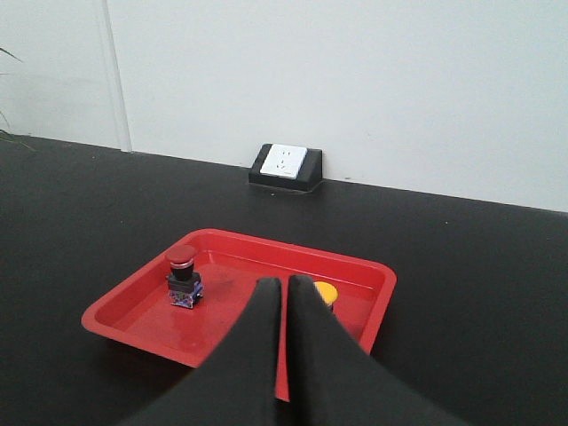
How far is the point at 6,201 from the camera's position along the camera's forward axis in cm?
91.8

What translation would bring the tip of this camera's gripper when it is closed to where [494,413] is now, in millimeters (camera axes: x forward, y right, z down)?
(302, 201, 174)

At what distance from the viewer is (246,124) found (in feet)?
3.409

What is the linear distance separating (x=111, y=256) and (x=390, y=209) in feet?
1.659

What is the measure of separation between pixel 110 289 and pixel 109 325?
0.091 meters

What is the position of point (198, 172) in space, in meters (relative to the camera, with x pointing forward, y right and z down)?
(1.054, -0.206, -0.064)

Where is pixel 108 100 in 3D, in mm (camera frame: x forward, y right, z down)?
(1195, -474, -267)

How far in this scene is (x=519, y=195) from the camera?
842 millimetres

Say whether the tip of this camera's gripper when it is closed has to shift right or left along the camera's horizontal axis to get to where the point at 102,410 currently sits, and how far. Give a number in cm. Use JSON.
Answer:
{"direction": "left", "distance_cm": 17.9}

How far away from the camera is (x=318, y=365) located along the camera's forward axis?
0.248ft

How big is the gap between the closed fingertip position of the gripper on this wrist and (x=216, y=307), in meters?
0.472

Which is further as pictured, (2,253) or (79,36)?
(79,36)

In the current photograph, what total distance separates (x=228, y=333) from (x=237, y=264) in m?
0.592

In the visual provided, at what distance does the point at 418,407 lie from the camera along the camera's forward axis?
63mm

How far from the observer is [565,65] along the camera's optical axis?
2.395ft

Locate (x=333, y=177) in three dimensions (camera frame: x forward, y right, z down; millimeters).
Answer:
(992, 112, -50)

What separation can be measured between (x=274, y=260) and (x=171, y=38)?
649 millimetres

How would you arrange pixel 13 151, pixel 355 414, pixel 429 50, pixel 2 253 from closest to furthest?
1. pixel 355 414
2. pixel 2 253
3. pixel 429 50
4. pixel 13 151

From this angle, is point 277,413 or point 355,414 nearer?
point 355,414

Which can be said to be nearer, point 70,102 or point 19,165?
point 19,165

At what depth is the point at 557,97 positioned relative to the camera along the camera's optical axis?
29.65 inches

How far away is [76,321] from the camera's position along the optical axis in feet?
1.831

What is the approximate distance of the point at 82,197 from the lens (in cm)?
92.9

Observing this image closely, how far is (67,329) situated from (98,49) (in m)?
0.834

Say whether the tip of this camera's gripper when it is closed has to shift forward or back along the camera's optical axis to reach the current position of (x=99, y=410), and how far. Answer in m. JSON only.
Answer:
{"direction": "forward", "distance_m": 0.316}

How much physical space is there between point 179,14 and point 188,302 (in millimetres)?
709

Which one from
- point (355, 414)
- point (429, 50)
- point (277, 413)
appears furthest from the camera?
point (429, 50)
